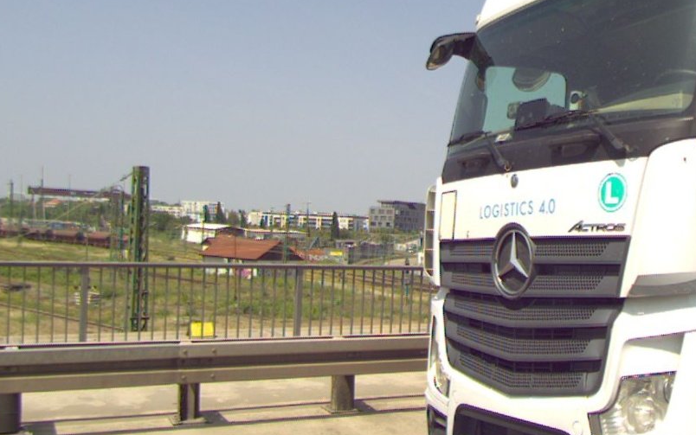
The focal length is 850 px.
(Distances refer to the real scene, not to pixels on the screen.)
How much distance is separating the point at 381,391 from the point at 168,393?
184cm

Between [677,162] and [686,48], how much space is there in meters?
2.50

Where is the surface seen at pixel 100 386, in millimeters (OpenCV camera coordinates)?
(-2084, 1391, 7498)

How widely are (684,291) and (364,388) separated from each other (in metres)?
4.00

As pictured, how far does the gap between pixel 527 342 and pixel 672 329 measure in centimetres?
130

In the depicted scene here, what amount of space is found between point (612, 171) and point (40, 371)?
13.6ft

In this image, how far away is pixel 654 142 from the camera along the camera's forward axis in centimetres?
459

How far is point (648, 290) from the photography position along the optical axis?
4.55 m

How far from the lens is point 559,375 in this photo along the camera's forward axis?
5.22 meters

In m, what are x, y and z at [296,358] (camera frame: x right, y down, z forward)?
(-0.40, 1.10, 6.98)

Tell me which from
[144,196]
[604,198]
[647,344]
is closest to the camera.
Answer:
[647,344]

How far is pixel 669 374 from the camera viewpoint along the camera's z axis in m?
4.41

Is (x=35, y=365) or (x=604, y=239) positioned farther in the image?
(x=35, y=365)

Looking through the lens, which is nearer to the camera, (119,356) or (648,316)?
(648,316)

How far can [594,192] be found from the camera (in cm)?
500

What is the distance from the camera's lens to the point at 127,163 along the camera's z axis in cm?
2652

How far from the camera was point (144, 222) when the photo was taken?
26734 mm

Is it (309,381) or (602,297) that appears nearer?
(602,297)

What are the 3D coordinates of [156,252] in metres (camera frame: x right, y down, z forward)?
(-2.04, 0.37, 9.50)

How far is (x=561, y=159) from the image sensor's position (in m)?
5.25

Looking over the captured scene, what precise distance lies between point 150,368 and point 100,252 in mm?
3104

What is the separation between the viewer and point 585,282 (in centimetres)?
531

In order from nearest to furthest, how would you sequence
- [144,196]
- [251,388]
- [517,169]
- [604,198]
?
[604,198] → [517,169] → [251,388] → [144,196]
